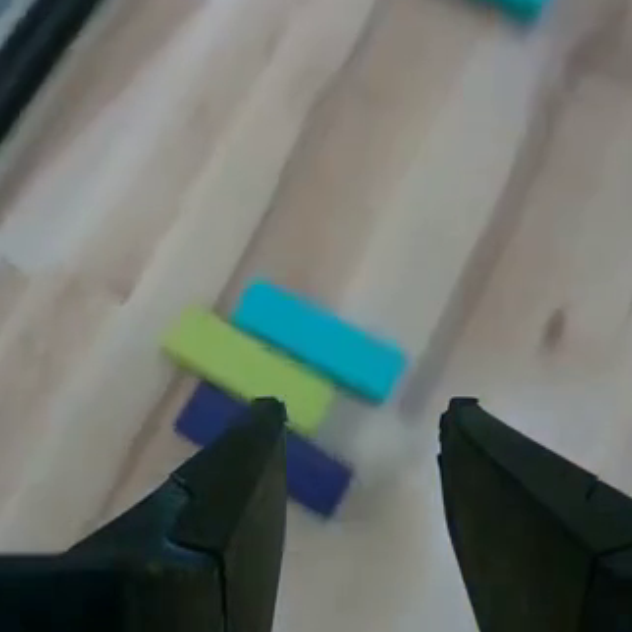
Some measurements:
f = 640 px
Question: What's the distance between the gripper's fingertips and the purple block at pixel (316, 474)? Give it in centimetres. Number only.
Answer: 15.9

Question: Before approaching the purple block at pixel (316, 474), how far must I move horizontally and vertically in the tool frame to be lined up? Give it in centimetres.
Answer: 0.7 to the left and 9.5 down

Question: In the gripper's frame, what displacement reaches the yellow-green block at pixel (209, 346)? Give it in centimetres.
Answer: 5.3 to the left, 5.1 down and 15.7 forward

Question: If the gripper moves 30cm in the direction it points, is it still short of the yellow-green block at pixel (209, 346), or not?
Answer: no

